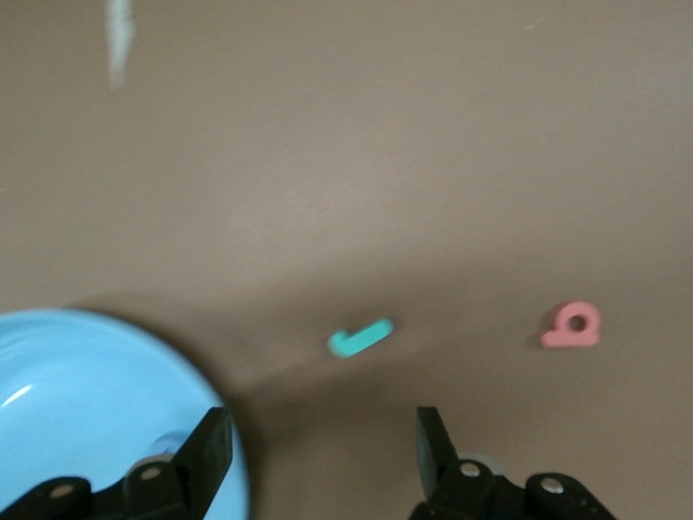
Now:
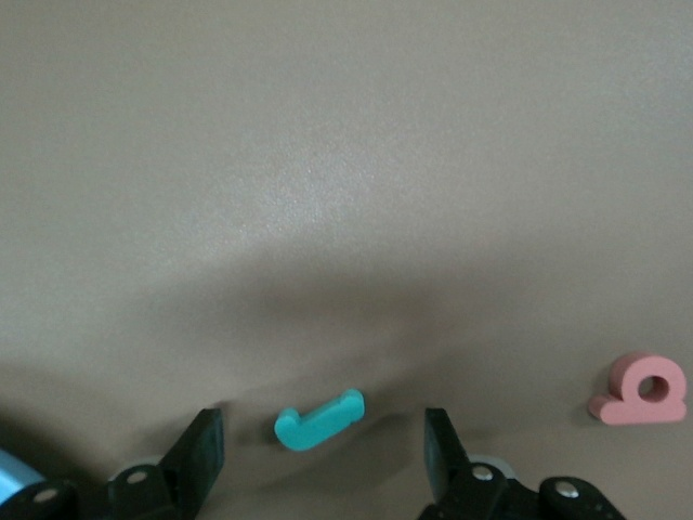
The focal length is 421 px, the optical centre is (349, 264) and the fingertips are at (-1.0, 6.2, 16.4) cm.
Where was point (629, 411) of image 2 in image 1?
[562, 338]
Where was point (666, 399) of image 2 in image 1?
[586, 330]
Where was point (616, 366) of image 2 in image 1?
[554, 310]
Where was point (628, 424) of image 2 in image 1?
[562, 346]
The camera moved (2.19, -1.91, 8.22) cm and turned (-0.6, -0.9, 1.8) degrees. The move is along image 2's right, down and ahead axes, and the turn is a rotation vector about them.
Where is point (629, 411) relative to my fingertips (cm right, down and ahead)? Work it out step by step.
In image 1: (562, 338)
Lens distortion: small
With the camera's turn undone = (562, 338) rotated by (0.6, 0.9, -1.8) degrees = (572, 327)
Disparity in y = 327 - 411 = -84 px
Pixels from centre = 327 - 264 = 63 px
Depth = (focal length * move down - pixels from centre * move ahead) / disparity = (421 * (-1.91) - 63 * 8.22) / (-84) = (-804.11 - 517.86) / (-84) = -1321.97 / (-84) = 15.7 cm
Right of the camera ≈ 10.6 cm
Down from the camera ≈ 5.5 cm
Offset = (right, down, depth) - fingertips = (10.6, 5.5, 15.7) - (-1.0, 6.2, 16.4) = (11.6, -0.7, -0.7) cm
Between the fingers? no
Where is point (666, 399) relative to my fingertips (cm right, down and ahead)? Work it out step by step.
In image 1: (586, 330)
Lens distortion: small
With the camera's turn undone = (586, 330) rotated by (0.6, 0.9, -1.8) degrees = (596, 318)
Disparity in y = 318 - 399 = -81 px
Pixels from centre = 318 - 264 = 54 px
Depth = (focal length * move down - pixels from centre * move ahead) / disparity = (421 * (-1.91) - 54 * 8.22) / (-81) = (-804.11 - 443.88) / (-81) = -1247.99 / (-81) = 15.4 cm
Right of the camera = (x - centre x) * depth / focal length = (666 - 349) * 15.4 / 421 = 11.6 cm
Down from the camera = (y - centre y) * depth / focal length = (399 - 264) * 15.4 / 421 = 4.9 cm
Offset = (right, down, depth) - fingertips = (11.6, 4.9, 15.4) - (-1.0, 6.2, 16.4) = (12.6, -1.3, -1.0) cm
Between the fingers? no
